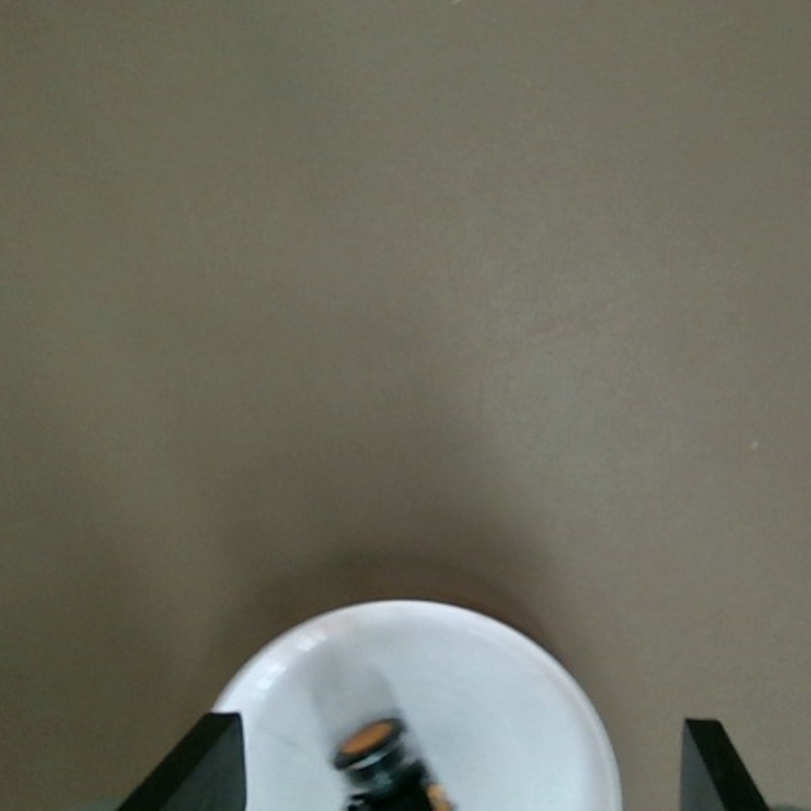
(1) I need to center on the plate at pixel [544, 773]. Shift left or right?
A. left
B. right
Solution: B
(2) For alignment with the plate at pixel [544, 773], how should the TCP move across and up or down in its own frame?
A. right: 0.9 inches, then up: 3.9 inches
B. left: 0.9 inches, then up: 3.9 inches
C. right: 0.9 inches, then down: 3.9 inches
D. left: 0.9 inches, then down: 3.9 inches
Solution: C
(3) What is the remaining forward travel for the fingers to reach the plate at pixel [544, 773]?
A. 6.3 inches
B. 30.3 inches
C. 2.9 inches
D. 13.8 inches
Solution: A
